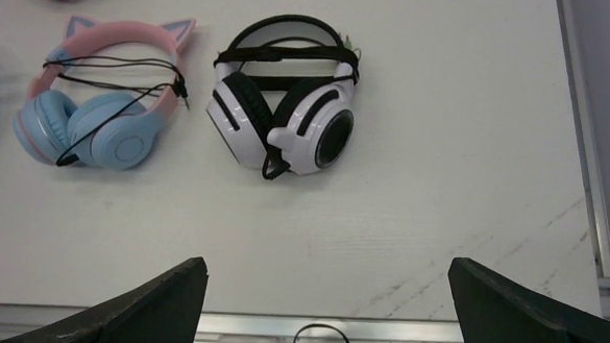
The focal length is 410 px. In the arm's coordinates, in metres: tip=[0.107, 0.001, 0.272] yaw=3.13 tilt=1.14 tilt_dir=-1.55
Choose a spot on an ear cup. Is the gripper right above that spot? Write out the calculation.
Ear cup: pixel (40, 122)
Going straight down, the gripper lands at: (353, 302)
Gap right in the picture ≈ -0.316 m
Gap up in the picture ≈ 0.180 m
Picture right, in the arm's axes = (cos(yaw), sin(yaw)) = (cos(3.13), sin(3.13)) = (-1.000, 0.012)
Picture up, in the arm's axes = (-sin(yaw), cos(yaw)) = (-0.012, -1.000)
Move = gap right × picture right + gap up × picture up = -0.316 × (-1.000, 0.012) + 0.180 × (-0.012, -1.000) = (0.314, -0.184) m
New position = tip + move = (0.107, 0.001) + (0.314, -0.184) = (0.421, -0.183) m
Length of the move = √(0.314² + (-0.184)²) = 0.364 m
Lined up (within 0.02 m)? 0.364 ≥ 0.02, so no
